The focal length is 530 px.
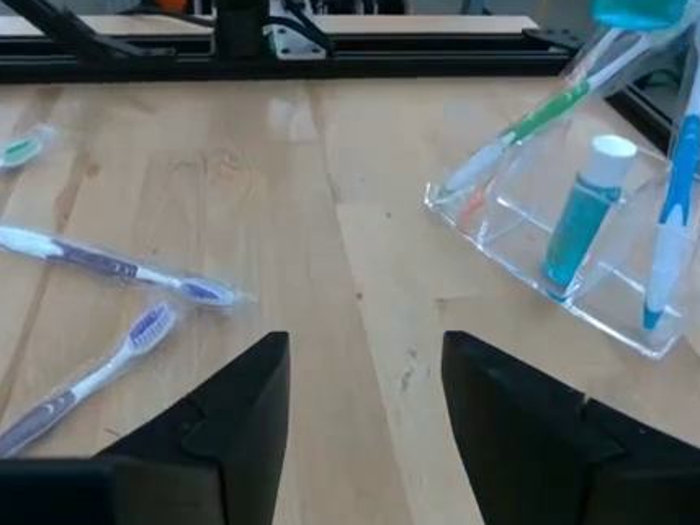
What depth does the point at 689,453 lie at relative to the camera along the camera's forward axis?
6.3 cm

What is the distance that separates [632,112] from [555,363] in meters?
0.33

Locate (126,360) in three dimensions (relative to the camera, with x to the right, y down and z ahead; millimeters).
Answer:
(-117, 51, 269)

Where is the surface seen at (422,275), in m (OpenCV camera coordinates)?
(0.046, 0.008, 0.341)

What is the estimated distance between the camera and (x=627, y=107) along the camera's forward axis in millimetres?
524

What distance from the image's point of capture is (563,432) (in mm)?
67

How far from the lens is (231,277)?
32.5 cm

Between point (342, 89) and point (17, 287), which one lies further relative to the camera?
point (342, 89)

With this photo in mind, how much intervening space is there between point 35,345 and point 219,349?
99mm

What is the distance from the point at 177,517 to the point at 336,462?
21.3 centimetres

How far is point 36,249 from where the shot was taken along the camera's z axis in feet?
1.04

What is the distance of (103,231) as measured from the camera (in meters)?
0.34

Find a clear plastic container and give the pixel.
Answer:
[609, 233]

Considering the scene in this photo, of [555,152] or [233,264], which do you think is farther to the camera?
[555,152]

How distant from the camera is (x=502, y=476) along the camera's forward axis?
0.268 ft

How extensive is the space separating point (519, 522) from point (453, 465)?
0.602 feet

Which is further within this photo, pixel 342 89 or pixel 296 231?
pixel 342 89

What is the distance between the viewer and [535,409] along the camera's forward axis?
0.07 metres
